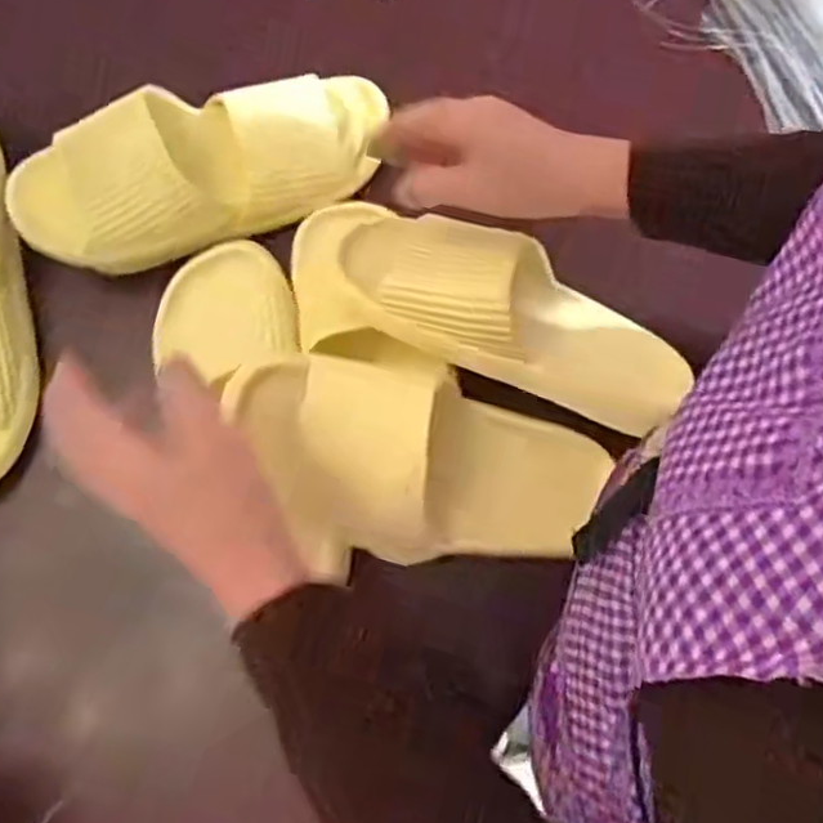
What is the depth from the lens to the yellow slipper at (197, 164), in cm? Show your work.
Opposite edges: (12, 219), (388, 103)
Actual span across the view ≈ 28.6 cm
Span in the image = √((388 - 12)² + (219 - 103)²) = 393 px
Focal length ≈ 810 px
Depth = focal length × actual span / span in the image = 810 × 28.6 / 393 = 58.9 cm
